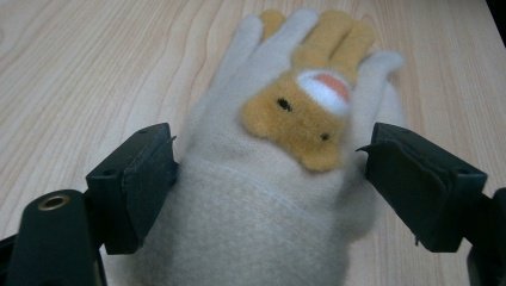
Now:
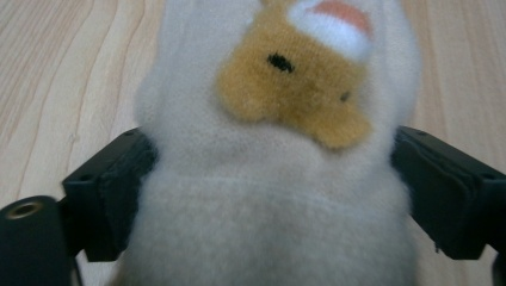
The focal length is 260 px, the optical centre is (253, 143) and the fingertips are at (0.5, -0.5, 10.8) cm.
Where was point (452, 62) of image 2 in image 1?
[436, 125]
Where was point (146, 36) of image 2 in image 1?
[206, 77]
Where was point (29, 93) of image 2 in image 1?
[114, 111]
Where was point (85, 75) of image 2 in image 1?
[159, 102]
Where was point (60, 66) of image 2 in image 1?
[139, 93]
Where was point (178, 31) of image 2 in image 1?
[230, 72]
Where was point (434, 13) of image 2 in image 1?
[423, 87]
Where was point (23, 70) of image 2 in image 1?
[110, 93]
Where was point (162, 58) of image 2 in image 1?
[215, 88]
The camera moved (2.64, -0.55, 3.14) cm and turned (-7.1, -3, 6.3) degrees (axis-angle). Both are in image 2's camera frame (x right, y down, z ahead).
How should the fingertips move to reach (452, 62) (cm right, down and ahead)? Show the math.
In image 1: (436, 125)
Lens distortion: small
With the camera's turn undone = (436, 125) rotated by (7.1, 3, -6.3) degrees = (456, 69)
Disparity in y = 69 − 62 = 7 px, too small to triangulate
Depth ≈ 12.3 cm
Right of the camera ≈ 9.6 cm
Down from the camera ≈ -3.9 cm
From the fingertips = (right, down, depth) − fingertips = (9.6, -3.9, 12.3) − (0.5, -0.5, 10.8) = (9.1, -3.4, 1.5) cm
Is that point where the fingertips would close? no
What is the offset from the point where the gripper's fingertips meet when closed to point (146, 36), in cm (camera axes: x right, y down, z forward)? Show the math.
In image 1: (206, 77)
Lens distortion: small
With the camera's turn undone = (206, 77) rotated by (7.1, 3, -6.3) degrees = (209, 47)
Disparity in x = 209 − 146 = 63 px
Pixels from centre = 209 − 253 = -44 px
Depth = (focal length × move right − pixels from centre × move ahead) / disparity = (260 × 2.64 − (-44) × 3.14) / 63 = (686.4 − (-138.16)) / 63 = 824.56 / 63 = 13.1 cm
Right of the camera = (x − centre x) × depth / focal length = (146 − 253) × 13.1 / 260 = -5.4 cm
Down from the camera = (y − centre y) × depth / focal length = (36 − 143) × 13.1 / 260 = -5.4 cm
From the fingertips = (right, down, depth) − fingertips = (-5.4, -5.4, 13.1) − (0.5, -0.5, 10.8) = (-5.9, -4.9, 2.3) cm
Is that point where the fingertips would close? no
